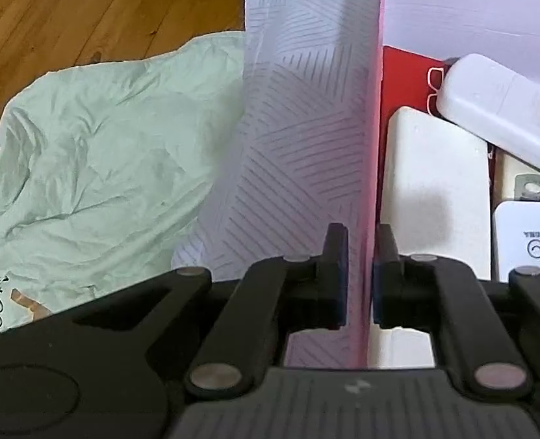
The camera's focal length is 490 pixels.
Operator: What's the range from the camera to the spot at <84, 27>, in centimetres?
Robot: 82.4 cm
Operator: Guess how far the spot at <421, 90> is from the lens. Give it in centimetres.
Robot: 24.0 cm
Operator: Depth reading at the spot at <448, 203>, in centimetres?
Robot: 20.1 cm
